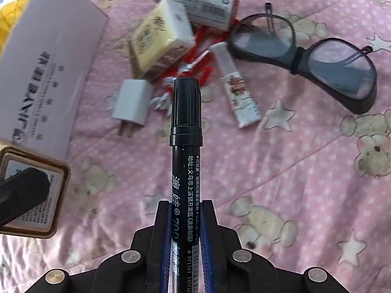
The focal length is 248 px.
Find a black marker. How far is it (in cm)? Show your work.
Position in the image: (184, 167)
Edge pixels: (172, 202), (200, 202)
Size in the image = 200 - 172 = 28 px
True size ≈ 1.3 cm
Depth = focal length * true size / size in the image = 248 * 1.3 / 28 = 11.5 cm
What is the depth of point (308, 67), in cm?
16.9
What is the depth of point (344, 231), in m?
0.149
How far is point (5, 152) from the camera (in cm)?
9.8
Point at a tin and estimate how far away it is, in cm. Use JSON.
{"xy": [39, 217], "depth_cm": 11.7}
